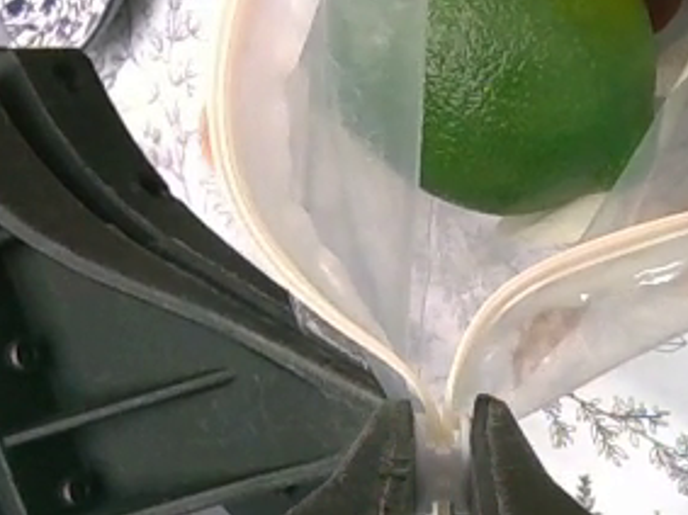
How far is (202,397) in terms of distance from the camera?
181 millimetres

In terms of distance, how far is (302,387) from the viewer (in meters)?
0.172

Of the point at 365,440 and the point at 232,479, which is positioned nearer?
the point at 365,440

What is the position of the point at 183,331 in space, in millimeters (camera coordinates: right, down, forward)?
(-29, 14, 179)

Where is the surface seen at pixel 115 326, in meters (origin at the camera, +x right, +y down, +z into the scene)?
(-0.042, 0.013, 0.184)

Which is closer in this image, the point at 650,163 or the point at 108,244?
the point at 108,244

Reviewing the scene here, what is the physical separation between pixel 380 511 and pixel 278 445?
8.1 centimetres

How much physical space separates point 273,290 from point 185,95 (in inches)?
12.13

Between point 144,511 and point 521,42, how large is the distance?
0.118 metres

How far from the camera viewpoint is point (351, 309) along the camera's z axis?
0.154 m

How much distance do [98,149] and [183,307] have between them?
5.2cm

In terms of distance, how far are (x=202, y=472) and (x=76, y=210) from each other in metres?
0.056

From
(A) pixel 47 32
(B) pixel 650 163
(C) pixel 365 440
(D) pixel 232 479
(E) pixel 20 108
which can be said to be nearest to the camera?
(C) pixel 365 440

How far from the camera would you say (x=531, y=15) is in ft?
0.635

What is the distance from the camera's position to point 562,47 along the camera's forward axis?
19.5 centimetres

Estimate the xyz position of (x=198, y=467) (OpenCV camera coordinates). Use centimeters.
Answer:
(-2.7, 4.0, 18.4)

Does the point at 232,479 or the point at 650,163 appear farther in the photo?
the point at 650,163

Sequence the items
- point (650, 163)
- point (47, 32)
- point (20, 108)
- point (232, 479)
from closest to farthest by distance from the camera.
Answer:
point (232, 479) < point (20, 108) < point (650, 163) < point (47, 32)

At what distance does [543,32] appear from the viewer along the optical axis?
0.636ft

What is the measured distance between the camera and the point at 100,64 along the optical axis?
1.794 feet

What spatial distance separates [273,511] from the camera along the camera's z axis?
0.457 meters

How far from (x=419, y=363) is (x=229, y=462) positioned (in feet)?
0.175

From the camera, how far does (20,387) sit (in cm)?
19.1
